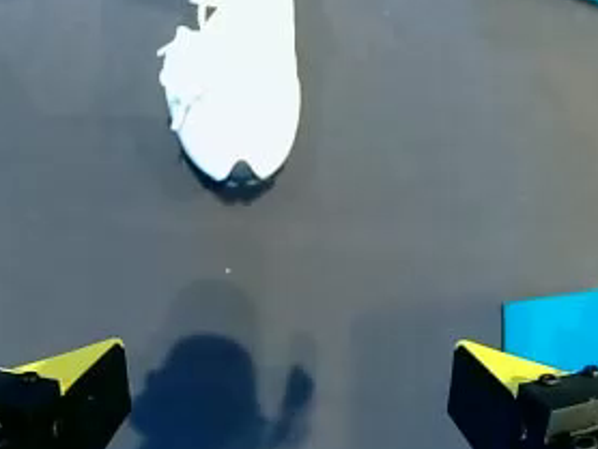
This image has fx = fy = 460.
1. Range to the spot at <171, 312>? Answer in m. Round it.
0.34 meters, roughly.
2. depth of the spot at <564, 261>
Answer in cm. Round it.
Around 40 centimeters.
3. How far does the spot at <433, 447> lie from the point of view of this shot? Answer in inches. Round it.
The depth is 14 inches.
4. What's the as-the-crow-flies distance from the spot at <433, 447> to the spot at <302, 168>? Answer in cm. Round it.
That's roughly 27 centimeters.
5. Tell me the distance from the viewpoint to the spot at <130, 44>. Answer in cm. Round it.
I'd say 37 centimeters.
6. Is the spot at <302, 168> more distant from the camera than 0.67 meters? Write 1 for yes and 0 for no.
0
